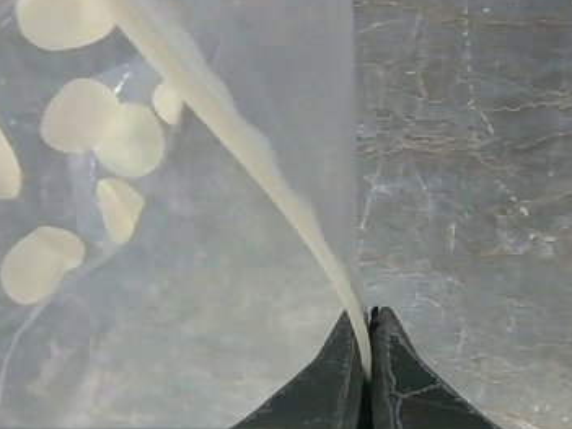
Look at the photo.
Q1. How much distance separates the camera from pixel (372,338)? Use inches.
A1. 4.8

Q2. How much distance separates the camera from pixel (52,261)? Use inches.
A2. 14.5

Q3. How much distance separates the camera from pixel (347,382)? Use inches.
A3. 3.9

